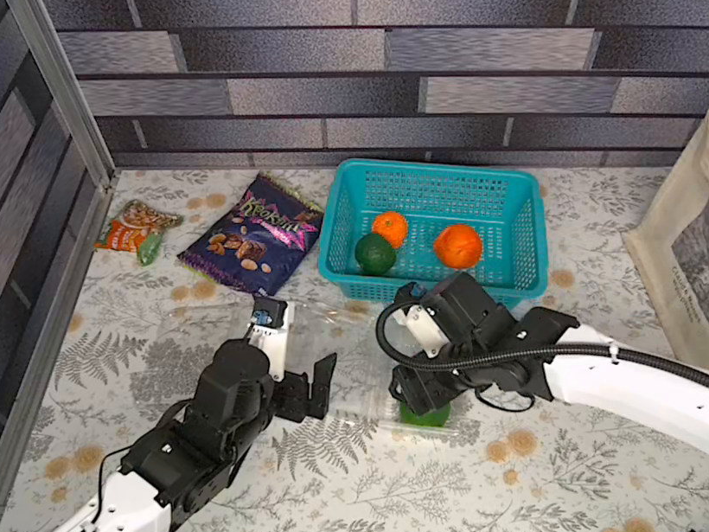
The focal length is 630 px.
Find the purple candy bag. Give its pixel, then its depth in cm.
(258, 242), 105.5 cm
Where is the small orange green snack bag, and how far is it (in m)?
(139, 228), 1.091 m
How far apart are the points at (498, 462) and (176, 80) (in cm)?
82.7
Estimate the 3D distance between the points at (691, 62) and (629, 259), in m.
0.36
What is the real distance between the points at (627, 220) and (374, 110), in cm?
51.1
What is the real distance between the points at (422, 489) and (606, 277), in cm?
48.5
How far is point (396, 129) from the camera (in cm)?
121.5
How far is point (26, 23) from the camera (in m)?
1.00
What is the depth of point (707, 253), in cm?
93.5
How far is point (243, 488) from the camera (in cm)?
85.7
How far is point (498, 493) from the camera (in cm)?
85.4
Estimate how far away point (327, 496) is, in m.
0.85
